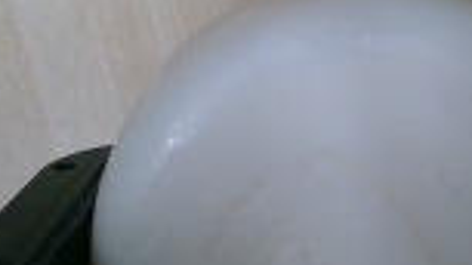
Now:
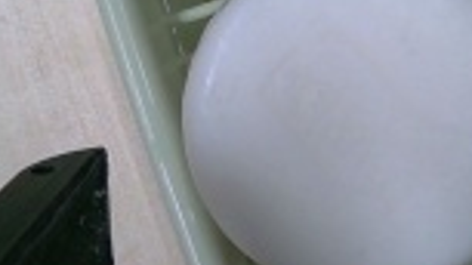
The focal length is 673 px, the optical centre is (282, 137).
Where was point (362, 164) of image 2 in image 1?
out of view
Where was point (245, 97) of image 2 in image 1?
out of view
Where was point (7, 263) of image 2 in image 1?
on the gripper
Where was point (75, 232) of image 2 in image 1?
on the gripper
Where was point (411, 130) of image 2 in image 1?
out of view
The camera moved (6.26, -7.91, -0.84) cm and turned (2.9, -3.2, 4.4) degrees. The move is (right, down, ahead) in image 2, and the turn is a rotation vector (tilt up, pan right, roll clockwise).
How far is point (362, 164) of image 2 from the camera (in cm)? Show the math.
Match in image 1: out of view, so can't triangulate
Estimated depth ≈ 11.4 cm
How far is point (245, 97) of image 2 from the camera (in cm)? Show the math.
Match in image 1: out of view, so can't triangulate
Estimated depth ≈ 11.4 cm
